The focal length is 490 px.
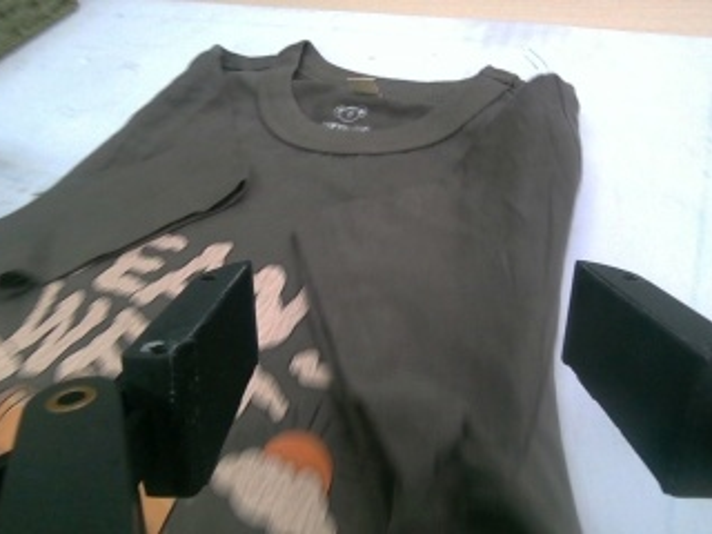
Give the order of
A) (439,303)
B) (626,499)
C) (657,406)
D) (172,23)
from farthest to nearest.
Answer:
(172,23) → (439,303) → (626,499) → (657,406)

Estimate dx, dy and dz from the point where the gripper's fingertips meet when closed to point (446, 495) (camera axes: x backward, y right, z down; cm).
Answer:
(-1.2, 1.2, 5.3)

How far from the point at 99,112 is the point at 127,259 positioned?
14.2 cm

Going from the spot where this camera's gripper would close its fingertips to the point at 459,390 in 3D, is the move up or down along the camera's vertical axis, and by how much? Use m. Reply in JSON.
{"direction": "down", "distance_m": 0.032}

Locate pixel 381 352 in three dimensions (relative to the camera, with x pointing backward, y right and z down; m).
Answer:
(-0.164, 0.009, 0.029)

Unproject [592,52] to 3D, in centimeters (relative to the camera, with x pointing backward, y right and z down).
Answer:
(-24.8, 12.4, -11.2)

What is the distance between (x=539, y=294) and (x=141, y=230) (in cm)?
17.4

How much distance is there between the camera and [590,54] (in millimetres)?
246

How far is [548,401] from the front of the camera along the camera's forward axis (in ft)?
0.468

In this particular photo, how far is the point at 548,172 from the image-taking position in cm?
17.2

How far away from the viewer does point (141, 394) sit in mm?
69

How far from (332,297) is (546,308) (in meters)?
0.075

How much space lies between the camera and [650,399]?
0.077m

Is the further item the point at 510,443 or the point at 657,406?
the point at 510,443

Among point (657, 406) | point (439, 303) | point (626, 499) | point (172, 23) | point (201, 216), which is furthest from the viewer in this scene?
point (172, 23)

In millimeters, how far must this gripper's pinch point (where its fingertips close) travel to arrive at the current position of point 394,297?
65

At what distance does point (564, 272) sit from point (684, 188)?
66mm

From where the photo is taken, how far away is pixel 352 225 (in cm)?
20.2

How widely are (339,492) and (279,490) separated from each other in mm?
18

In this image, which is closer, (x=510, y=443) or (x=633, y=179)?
(x=510, y=443)

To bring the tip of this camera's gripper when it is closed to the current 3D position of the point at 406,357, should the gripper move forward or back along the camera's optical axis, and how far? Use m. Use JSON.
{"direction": "forward", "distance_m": 0.049}

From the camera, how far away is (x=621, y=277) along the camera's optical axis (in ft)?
0.297

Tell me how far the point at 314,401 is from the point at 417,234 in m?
0.077

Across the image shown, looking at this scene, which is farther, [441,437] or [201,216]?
[201,216]

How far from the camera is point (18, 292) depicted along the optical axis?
0.211 meters

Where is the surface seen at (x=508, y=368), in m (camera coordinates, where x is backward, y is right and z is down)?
(-0.152, 0.048, 0.032)

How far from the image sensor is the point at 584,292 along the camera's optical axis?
9.6 centimetres
